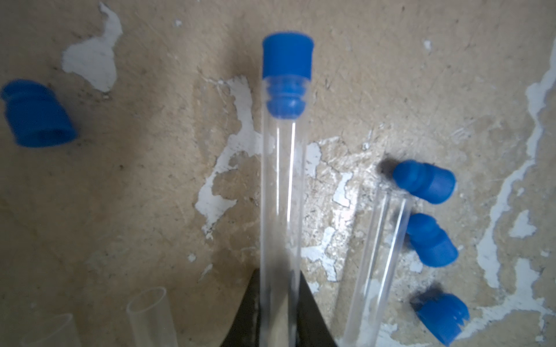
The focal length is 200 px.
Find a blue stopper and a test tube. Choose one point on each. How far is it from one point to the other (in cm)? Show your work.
Blue stopper: pixel (427, 181), depth ~ 8.6 cm
Test tube: pixel (392, 204), depth ~ 10.0 cm
Gap across the image ~ 1.4 cm
Depth gap = 10.0 - 8.6 = 1.4 cm
Straight-line distance = sqrt(gap across the image**2 + depth gap**2) = sqrt(1.4**2 + 1.4**2) = 2.0 cm
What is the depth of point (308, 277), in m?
0.100
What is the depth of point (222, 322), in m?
0.099
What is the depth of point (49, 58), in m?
0.078
